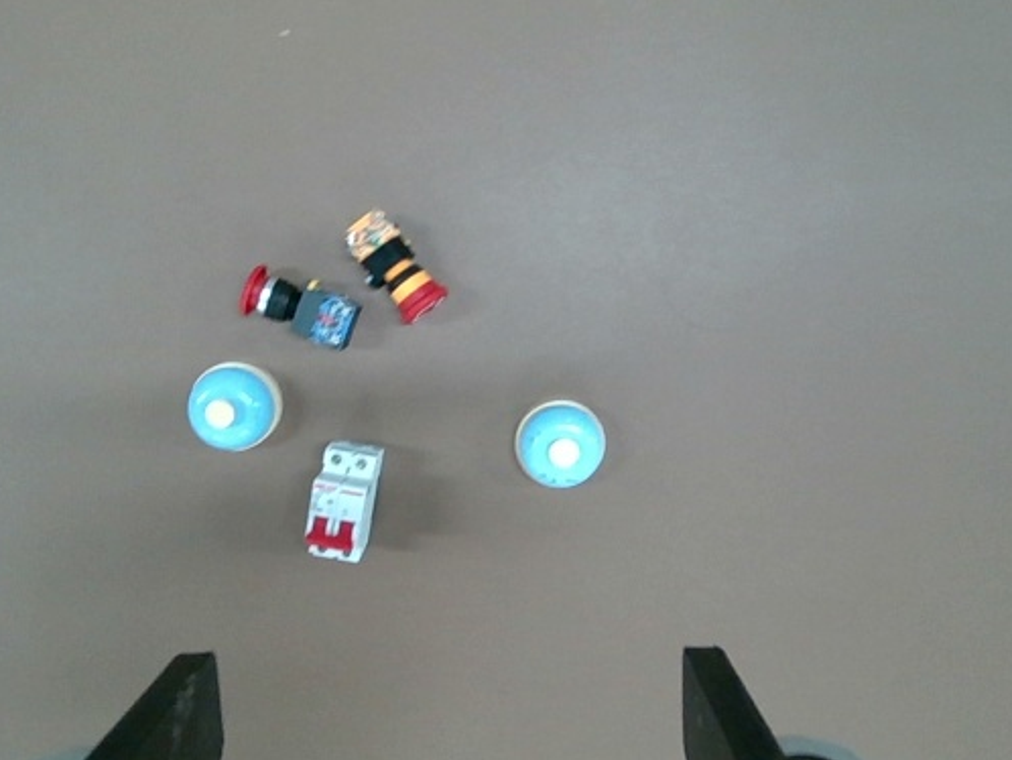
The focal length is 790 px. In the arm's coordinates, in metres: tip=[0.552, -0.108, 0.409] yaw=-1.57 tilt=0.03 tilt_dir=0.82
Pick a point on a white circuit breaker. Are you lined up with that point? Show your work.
White circuit breaker: at (342, 504)
Spot straight below the gripper: (494, 404)
Gap right in the picture ≈ -0.100 m
Gap up in the picture ≈ -0.057 m
Picture right, in the arm's axes = (cos(yaw), sin(yaw)) = (cos(-1.57), sin(-1.57)) = (0.001, -1.000)
Picture up, in the arm's axes = (-sin(yaw), cos(yaw)) = (1.000, 0.001)
Move = gap right × picture right + gap up × picture up = -0.100 × (0.001, -1.000) + (-0.057) × (1.000, 0.001) = (-0.057, 0.100) m
Goal = tip + move = (0.552, -0.108) + (-0.057, 0.100) = (0.495, -0.008) m
Length of the move = √((-0.057)² + 0.100²) = 0.115 m
Lined up (within 0.02 m)? 0.115 ≥ 0.02, so no
